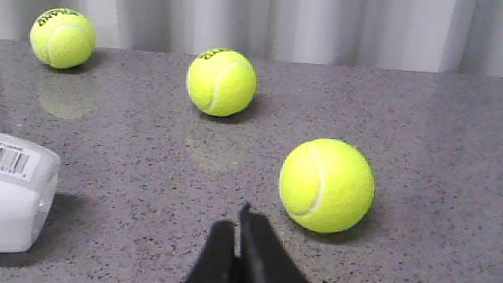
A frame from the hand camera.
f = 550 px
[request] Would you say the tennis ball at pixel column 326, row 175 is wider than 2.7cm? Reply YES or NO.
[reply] YES.
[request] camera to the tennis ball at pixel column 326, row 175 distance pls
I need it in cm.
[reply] 36.8cm.
